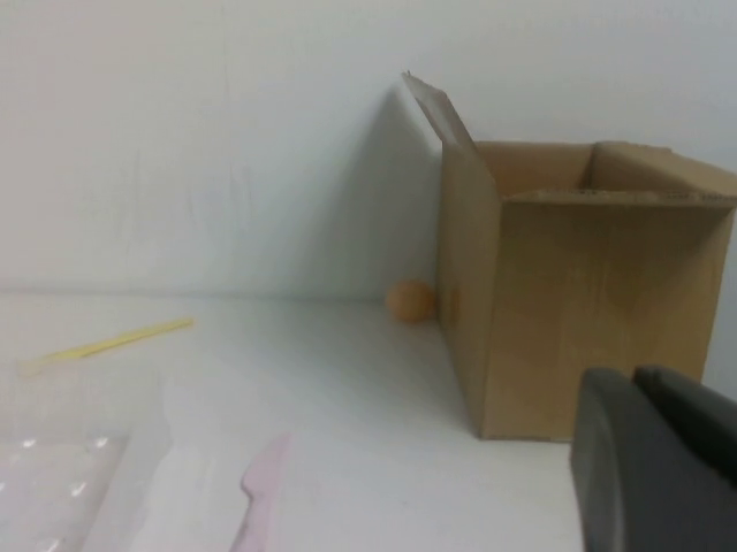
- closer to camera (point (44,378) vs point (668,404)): point (668,404)
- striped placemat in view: no
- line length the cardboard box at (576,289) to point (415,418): 16.4 centimeters
